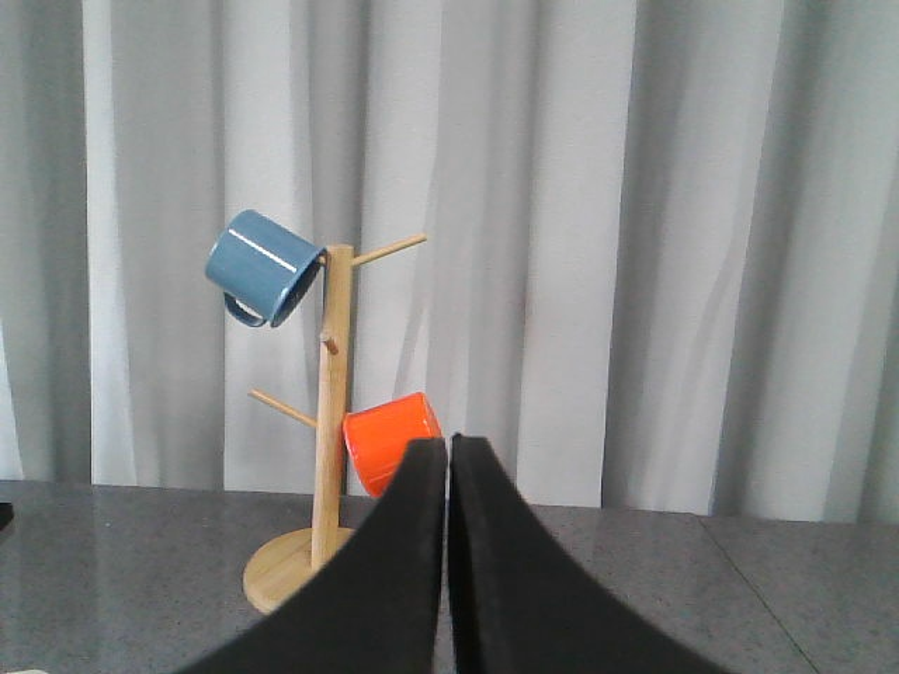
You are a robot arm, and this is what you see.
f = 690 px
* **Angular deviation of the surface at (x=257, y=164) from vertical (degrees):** 1 degree
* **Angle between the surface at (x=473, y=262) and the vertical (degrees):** 1 degree
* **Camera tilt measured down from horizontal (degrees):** 14 degrees
